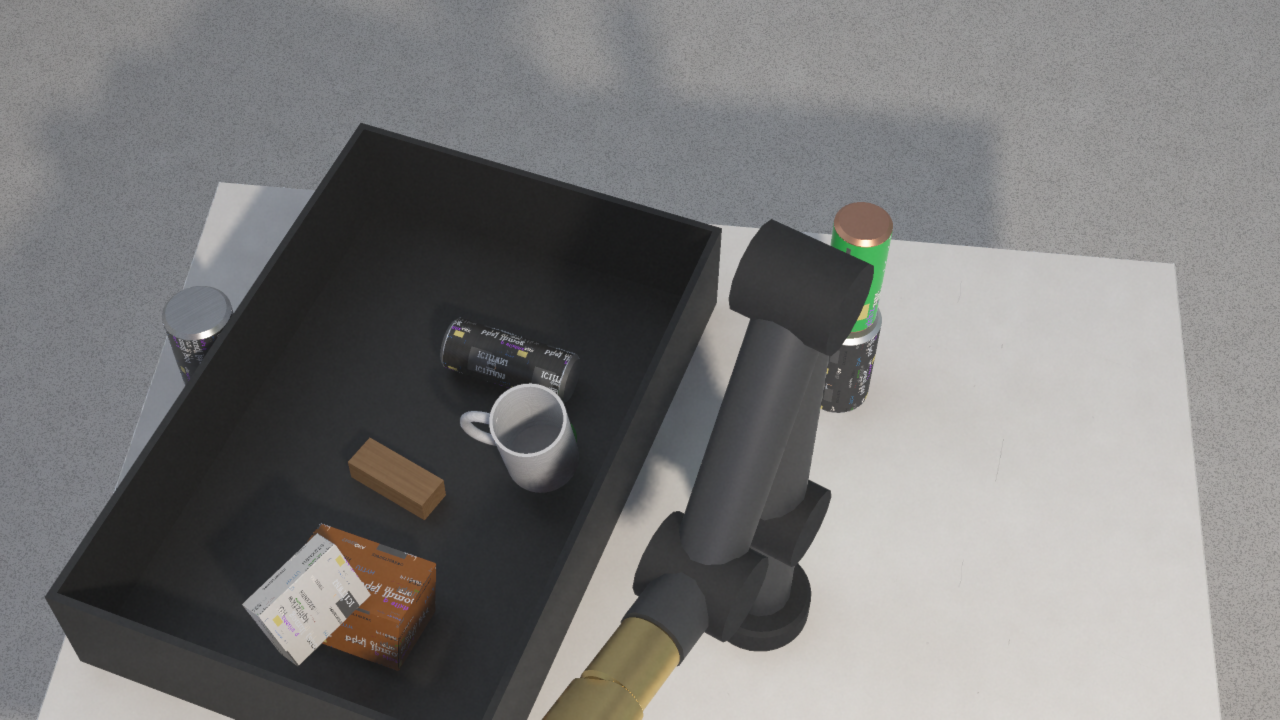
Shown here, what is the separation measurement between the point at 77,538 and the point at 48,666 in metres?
0.205

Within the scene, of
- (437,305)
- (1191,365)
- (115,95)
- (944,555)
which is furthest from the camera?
(115,95)

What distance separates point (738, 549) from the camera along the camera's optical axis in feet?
4.187

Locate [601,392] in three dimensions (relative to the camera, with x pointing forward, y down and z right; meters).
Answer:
(1.737, 0.033, -0.039)

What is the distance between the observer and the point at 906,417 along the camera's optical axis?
5.661ft

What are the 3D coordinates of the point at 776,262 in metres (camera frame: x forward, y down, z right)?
(1.193, -0.068, 0.095)

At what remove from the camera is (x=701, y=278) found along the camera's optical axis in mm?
1690

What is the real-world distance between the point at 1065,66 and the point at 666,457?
171.9 cm

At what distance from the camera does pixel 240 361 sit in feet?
5.494

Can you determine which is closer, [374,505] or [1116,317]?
[374,505]

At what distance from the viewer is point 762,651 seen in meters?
1.566

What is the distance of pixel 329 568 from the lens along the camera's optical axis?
57.48 inches

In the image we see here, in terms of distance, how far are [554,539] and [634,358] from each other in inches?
8.95

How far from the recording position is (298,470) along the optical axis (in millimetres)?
1679

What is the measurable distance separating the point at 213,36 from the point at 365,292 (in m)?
1.510

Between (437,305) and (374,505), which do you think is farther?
(437,305)

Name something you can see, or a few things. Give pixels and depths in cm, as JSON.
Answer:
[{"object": "mug", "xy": [529, 432], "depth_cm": 165.5}, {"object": "can", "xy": [508, 358], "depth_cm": 170.0}]

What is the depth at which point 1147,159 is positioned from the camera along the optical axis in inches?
117.22
